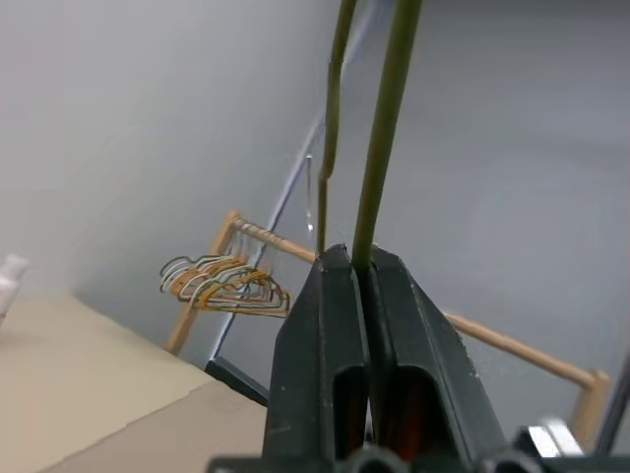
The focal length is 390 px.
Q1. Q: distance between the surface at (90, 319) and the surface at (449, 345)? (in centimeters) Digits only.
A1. 89.4

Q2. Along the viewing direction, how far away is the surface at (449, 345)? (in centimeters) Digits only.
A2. 6.6

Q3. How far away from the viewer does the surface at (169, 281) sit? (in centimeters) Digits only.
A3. 73.2

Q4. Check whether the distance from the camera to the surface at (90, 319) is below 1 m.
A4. Yes.

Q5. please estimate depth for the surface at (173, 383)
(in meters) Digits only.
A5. 0.690

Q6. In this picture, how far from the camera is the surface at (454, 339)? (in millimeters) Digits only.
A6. 67

